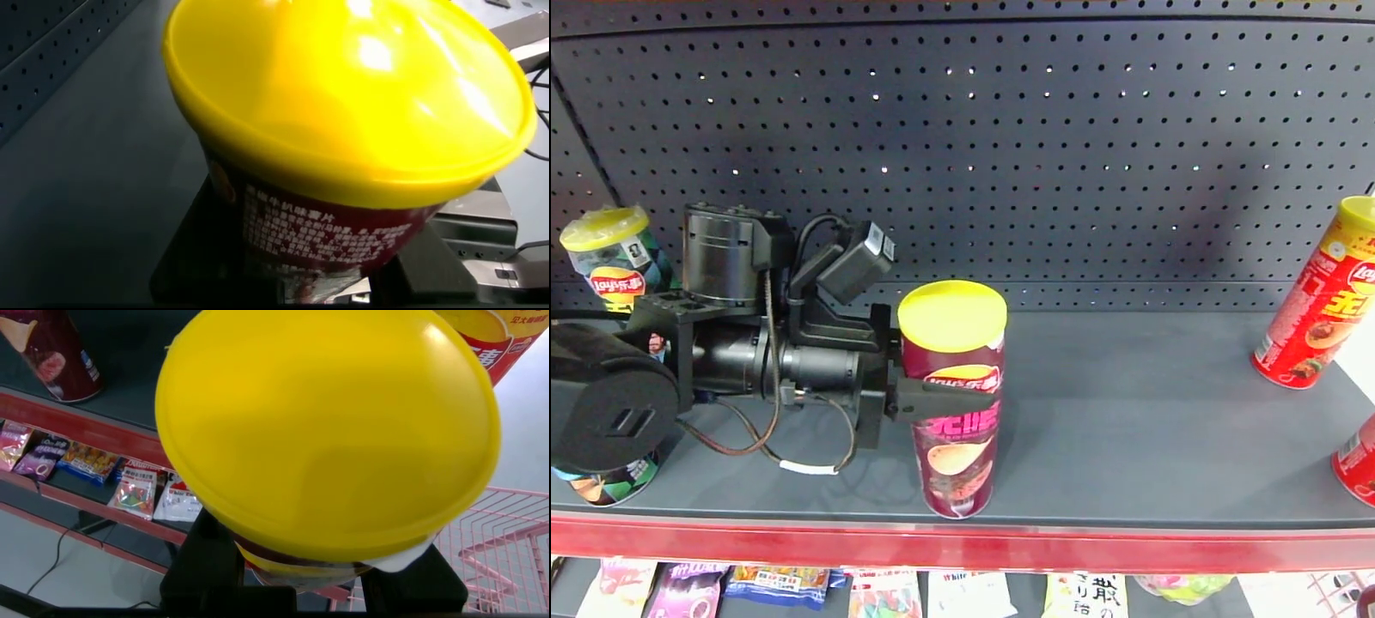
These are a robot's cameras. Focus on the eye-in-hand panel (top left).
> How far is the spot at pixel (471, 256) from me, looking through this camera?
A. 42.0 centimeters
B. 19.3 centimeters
A.
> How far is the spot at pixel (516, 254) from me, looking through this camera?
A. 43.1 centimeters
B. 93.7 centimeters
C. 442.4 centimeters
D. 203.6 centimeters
A.
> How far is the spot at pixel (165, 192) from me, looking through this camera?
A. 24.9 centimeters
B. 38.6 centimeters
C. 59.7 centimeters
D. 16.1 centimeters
A.
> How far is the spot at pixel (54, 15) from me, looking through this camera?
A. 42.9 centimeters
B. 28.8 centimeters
B.
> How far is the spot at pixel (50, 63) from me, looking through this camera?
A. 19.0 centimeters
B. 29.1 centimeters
B.
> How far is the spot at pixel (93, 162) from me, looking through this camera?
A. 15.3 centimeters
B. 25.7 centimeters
B.
